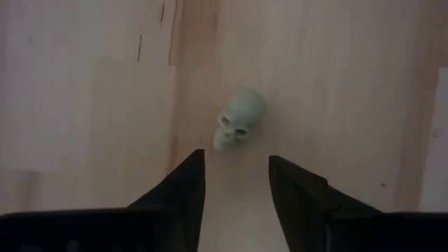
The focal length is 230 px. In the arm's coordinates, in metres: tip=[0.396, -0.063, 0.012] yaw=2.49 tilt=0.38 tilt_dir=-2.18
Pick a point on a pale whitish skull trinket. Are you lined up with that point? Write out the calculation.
Pale whitish skull trinket: pixel (238, 127)
Spot straight below the gripper: (245, 164)
Offset right in the image ≈ -0.004 m
Offset up in the image ≈ 0.020 m
Image right, in the arm's axes = (cos(yaw), sin(yaw)) = (cos(2.49), sin(2.49)) = (-0.795, 0.606)
Image up, in the arm's axes = (-sin(yaw), cos(yaw)) = (-0.606, -0.795)
Move = offset right × image right + offset up × image up = -0.004 × (-0.795, 0.606) + 0.020 × (-0.606, -0.795) = (-0.009, -0.018) m
New position = tip + move = (0.396, -0.063) + (-0.009, -0.018) = (0.387, -0.081) m
Distance to move = √((-0.009)² + (-0.018)²) = 0.02012 m
Lined up (within 0.02 m)? 0.02012 ≥ 0.02, so no
